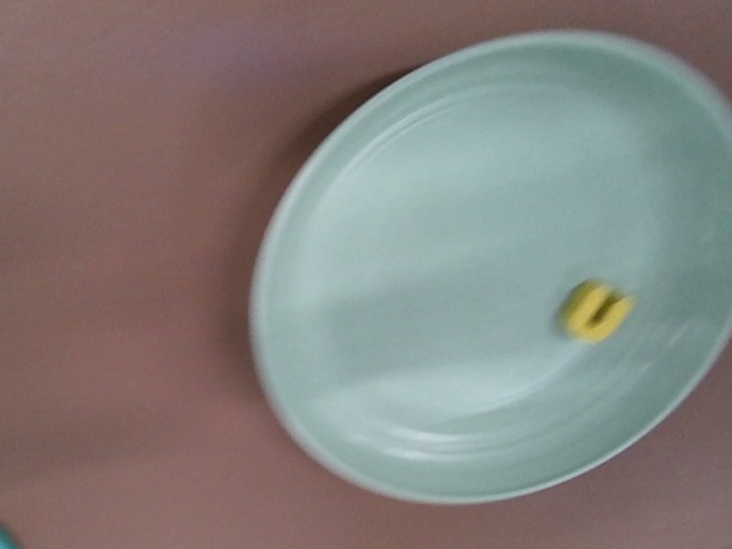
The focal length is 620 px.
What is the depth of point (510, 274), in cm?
26.0
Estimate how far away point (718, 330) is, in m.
0.254
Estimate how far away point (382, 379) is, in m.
0.281
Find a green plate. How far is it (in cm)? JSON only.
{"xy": [530, 166], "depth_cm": 23.8}
